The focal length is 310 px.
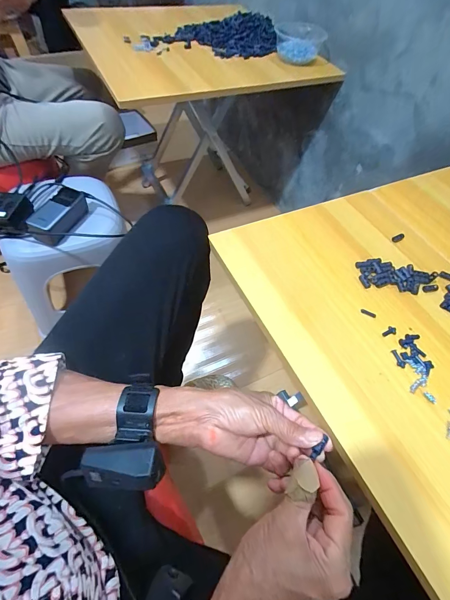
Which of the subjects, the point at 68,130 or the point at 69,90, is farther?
the point at 69,90

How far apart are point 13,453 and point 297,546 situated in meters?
0.249

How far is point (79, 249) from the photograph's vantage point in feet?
2.178

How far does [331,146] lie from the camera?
93.7 centimetres

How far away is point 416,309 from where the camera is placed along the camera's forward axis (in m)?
0.380

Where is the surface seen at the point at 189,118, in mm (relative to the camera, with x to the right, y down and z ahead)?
(-140, -720, 1219)

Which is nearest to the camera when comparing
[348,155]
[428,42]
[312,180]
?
[428,42]

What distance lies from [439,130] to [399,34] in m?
0.240

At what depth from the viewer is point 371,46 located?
29.20 inches

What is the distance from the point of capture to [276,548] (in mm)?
226

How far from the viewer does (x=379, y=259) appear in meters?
0.418

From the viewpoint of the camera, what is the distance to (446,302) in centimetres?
38.6

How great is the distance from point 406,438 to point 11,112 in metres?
0.982

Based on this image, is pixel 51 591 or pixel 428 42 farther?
pixel 428 42

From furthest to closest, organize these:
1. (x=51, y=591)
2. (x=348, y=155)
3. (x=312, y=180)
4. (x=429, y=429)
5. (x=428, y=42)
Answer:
(x=312, y=180)
(x=348, y=155)
(x=428, y=42)
(x=429, y=429)
(x=51, y=591)

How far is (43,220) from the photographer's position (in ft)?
2.011

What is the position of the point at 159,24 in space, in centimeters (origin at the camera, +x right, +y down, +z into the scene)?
(-19.8, -83.8, 93.8)

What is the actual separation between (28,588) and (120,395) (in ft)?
0.476

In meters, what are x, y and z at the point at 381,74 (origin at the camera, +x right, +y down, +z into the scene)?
(0.376, -0.539, 0.737)

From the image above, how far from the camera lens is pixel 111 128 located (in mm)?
758

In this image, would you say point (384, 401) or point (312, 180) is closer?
point (384, 401)

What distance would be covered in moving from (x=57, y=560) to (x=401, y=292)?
17.52 inches

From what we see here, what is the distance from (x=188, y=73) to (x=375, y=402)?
0.931 m
